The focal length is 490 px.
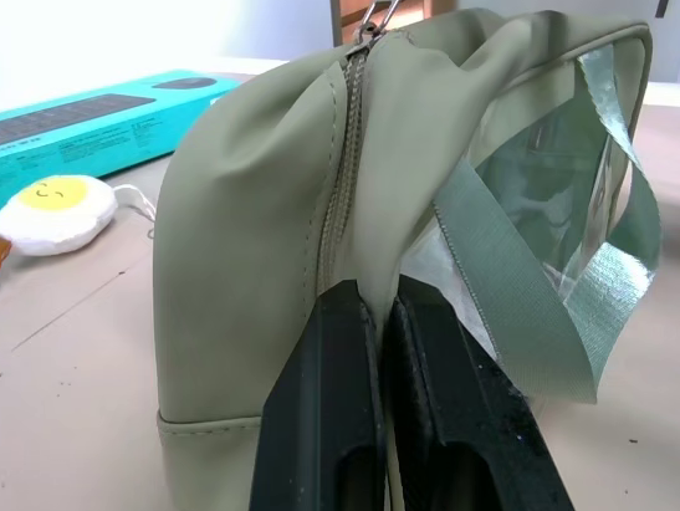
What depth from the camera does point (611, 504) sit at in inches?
7.03

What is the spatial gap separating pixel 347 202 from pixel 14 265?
0.345 meters

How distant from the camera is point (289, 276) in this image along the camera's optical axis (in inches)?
4.34

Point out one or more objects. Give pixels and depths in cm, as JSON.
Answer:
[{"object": "zipper", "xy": [353, 118], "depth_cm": 10.1}]

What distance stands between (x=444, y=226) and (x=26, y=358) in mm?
265

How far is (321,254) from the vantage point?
0.109 meters

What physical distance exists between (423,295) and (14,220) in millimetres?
347

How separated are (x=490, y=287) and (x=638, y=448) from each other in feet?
0.463

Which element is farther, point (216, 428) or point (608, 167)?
point (608, 167)

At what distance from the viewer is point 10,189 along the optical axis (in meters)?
0.412

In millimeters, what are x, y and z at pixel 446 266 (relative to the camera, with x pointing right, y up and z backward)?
(24, -2, -113)

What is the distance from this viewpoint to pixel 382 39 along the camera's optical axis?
106 mm

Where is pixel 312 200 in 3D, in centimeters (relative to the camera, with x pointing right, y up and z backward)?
(-0.6, 1.2, -10.6)

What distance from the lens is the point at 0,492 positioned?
199 millimetres

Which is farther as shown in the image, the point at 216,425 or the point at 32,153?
the point at 32,153

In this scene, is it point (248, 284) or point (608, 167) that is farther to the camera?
point (608, 167)

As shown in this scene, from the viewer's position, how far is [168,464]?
0.127m

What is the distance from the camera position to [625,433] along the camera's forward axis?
0.670 ft
